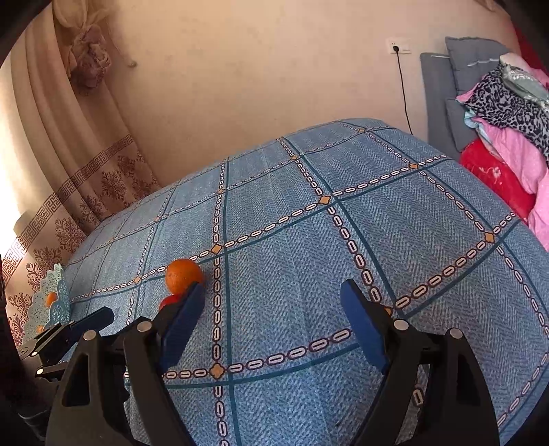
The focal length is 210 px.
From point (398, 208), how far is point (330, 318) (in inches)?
4.73

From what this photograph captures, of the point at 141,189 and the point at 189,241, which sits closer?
the point at 189,241

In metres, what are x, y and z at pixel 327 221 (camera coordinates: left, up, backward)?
(-0.052, 0.005, -0.196)

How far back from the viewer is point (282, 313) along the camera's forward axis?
5.86 inches

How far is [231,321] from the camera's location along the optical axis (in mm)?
159

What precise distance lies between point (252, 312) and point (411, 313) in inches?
4.69

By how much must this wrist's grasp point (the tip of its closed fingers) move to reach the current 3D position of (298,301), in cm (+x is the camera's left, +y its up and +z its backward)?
(-1.8, -2.0, -2.1)

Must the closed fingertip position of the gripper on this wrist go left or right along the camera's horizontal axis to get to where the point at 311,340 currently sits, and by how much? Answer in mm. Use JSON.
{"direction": "right", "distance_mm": 25}

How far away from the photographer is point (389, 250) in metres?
0.150

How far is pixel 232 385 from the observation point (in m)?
0.118

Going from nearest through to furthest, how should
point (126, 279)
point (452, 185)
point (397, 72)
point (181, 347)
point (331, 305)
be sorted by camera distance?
point (181, 347)
point (331, 305)
point (452, 185)
point (126, 279)
point (397, 72)

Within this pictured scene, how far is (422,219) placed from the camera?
156mm

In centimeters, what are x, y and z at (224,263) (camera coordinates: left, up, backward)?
(4.9, -3.7, -20.8)

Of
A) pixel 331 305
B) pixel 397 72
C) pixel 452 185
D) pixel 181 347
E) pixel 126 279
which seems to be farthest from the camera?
pixel 397 72

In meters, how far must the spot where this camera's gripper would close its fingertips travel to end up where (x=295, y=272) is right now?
0.045

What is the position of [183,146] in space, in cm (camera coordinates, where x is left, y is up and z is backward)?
(45.6, 40.6, -95.9)

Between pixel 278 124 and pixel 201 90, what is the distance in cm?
41.5

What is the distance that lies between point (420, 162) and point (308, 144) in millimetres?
187

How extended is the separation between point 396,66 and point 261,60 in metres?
0.755

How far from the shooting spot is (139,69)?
2.150ft

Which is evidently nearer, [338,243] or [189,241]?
[338,243]

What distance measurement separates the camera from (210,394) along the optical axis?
0.114 metres

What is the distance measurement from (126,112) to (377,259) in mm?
1195

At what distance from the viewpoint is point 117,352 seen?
0.181ft

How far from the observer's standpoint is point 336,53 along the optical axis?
0.748 meters

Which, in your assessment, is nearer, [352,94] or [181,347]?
[181,347]

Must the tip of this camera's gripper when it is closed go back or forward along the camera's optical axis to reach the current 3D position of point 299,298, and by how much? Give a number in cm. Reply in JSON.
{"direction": "forward", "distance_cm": 2.3}
